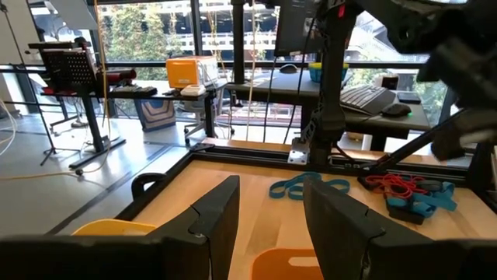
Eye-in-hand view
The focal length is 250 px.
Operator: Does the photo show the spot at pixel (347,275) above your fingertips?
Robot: No.
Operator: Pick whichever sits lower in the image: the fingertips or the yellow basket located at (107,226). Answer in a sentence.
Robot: In the image, the yellow basket located at (107,226) appears lower than the fingertips.
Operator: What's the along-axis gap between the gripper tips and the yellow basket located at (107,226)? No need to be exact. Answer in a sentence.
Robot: The fingertips would draw level with the yellow basket located at (107,226) after a forward move of 21 cm.
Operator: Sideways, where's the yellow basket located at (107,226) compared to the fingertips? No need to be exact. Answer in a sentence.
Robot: Lining my fingers up with the yellow basket located at (107,226) takes a sideways move of 22 cm left.
